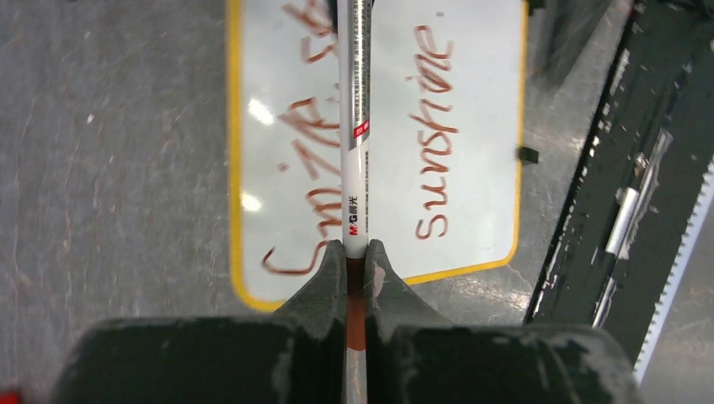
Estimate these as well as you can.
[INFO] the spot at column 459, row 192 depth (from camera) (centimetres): 32
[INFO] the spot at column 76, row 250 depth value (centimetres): 45
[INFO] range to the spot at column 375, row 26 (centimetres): 26
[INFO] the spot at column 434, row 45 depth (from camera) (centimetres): 29
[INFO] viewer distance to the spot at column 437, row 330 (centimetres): 3
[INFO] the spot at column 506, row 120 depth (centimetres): 35
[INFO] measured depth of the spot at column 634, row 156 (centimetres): 37
